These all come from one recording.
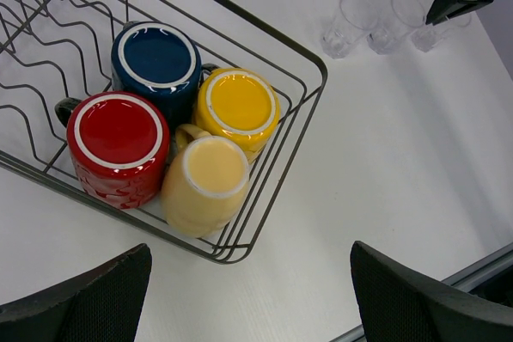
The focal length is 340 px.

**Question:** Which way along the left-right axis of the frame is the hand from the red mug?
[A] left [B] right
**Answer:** [B] right

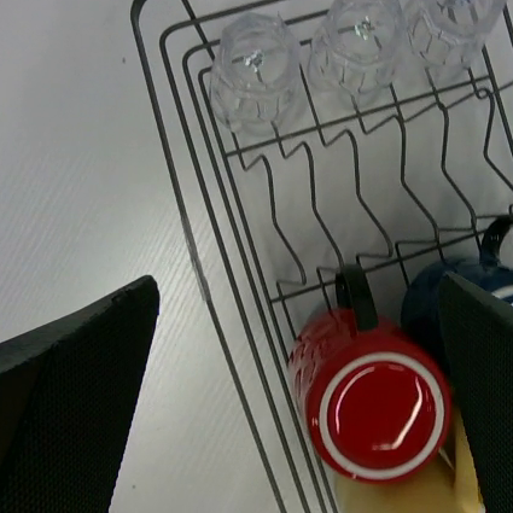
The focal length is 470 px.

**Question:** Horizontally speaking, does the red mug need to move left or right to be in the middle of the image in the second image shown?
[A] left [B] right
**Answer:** [A] left

